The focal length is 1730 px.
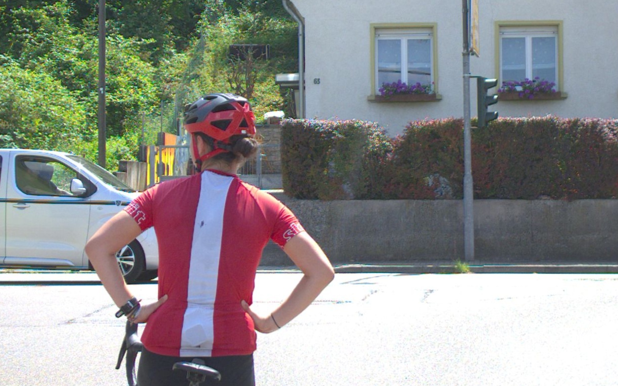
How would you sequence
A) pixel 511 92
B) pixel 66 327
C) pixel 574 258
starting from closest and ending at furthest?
pixel 66 327 → pixel 574 258 → pixel 511 92

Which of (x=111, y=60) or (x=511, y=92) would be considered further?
(x=111, y=60)

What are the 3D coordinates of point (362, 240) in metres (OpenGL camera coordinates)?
(0.93, -0.83, -30.48)

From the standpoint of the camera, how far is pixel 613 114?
1398 inches

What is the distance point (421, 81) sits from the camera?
36.0 meters

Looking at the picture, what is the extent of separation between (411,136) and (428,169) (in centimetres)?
550

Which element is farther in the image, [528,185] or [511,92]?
[511,92]

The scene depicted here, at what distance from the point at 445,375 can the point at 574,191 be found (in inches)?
721

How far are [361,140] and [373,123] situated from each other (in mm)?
360

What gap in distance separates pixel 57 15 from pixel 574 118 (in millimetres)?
23234

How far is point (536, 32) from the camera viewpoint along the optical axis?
35.8 m

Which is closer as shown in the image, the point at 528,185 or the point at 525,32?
the point at 528,185

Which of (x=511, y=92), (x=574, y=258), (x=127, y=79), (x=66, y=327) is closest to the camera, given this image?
(x=66, y=327)

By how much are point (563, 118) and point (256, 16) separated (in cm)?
3250

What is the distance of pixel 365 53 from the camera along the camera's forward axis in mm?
35778

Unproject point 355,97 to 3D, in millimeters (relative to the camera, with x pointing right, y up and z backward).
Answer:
(950, 1960, -35794)

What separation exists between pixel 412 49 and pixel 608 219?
7.61 metres

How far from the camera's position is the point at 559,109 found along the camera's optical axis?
3555 centimetres

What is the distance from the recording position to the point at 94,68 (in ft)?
158

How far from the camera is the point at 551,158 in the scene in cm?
3016

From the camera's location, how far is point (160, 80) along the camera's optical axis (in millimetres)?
49347

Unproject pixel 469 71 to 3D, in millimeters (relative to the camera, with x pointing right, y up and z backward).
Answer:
(3302, 2487, -35662)

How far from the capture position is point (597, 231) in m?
30.1
